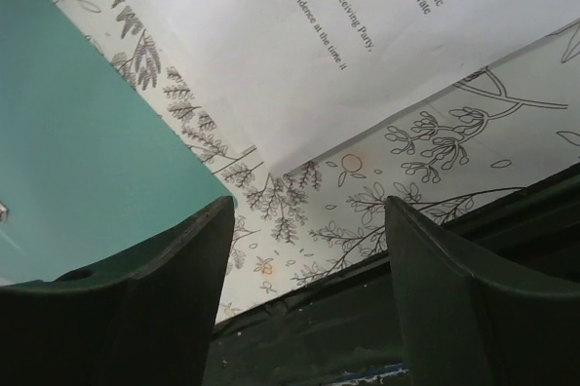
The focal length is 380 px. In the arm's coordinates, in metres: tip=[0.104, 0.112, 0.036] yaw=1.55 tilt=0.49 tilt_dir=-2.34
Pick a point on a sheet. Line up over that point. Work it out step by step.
Sheet: pixel (326, 25)
Going straight down, the gripper lands at: (332, 170)
Error right in the picture: about -0.004 m
Error up in the picture: about 0.063 m
Picture right, in the arm's axes = (cos(yaw), sin(yaw)) = (cos(1.55), sin(1.55)) = (0.021, 1.000)
Picture up, in the arm's axes = (-sin(yaw), cos(yaw)) = (-1.000, 0.021)
Move = error right * picture right + error up * picture up = -0.004 * (0.021, 1.000) + 0.063 * (-1.000, 0.021) = (-0.063, -0.003) m
New position = tip + move = (0.104, 0.112) + (-0.063, -0.003) = (0.041, 0.109) m
Length of the move = sqrt((-0.063)^2 + (-0.003)^2) = 0.063 m
Lined up already (within 0.02 m)? 0.063 >= 0.02, so no
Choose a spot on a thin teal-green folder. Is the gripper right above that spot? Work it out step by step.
Thin teal-green folder: pixel (98, 176)
Going straight down, the gripper lands at: (332, 170)
Error right in the picture: about -0.153 m
Error up in the picture: about -0.040 m
Picture right, in the arm's axes = (cos(yaw), sin(yaw)) = (cos(1.55), sin(1.55)) = (0.021, 1.000)
Picture up, in the arm's axes = (-sin(yaw), cos(yaw)) = (-1.000, 0.021)
Move = error right * picture right + error up * picture up = -0.153 * (0.021, 1.000) + (-0.040) * (-1.000, 0.021) = (0.037, -0.154) m
New position = tip + move = (0.104, 0.112) + (0.037, -0.154) = (0.141, -0.042) m
Length of the move = sqrt(0.037^2 + (-0.154)^2) = 0.158 m
Lined up (within 0.02 m)? 0.158 >= 0.02, so no
